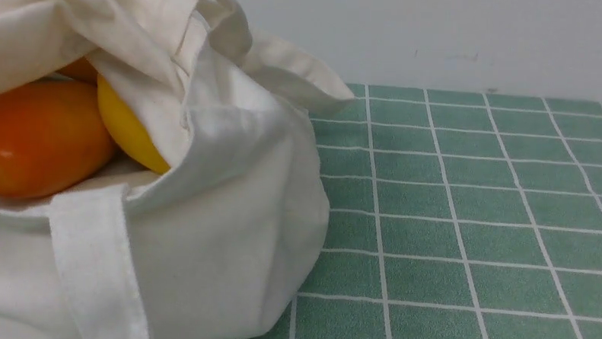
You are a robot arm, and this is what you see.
If I'm looking through this camera, how far away is point (250,194)? Report lengths in cm.
25.9

What's the camera's distance to point (556,305)? Report lengths in cm.
35.6

Report the depth value at point (394,308). Report lengths in cm.
33.7

which of point (398,84) and point (447,261) does the camera see from farther away
point (398,84)

How far off is point (288,3) from whoever took this picture? Report lengths in cm.
51.5

Checking: how far is point (459,57) from my camera right now? Report lengths in cm.
54.0

